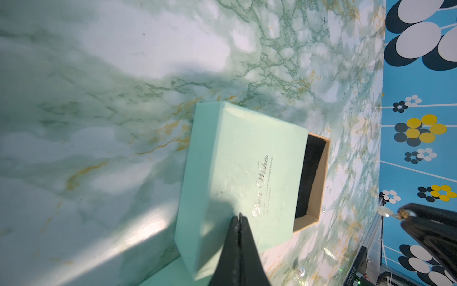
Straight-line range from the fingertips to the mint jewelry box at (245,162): four centimetres.
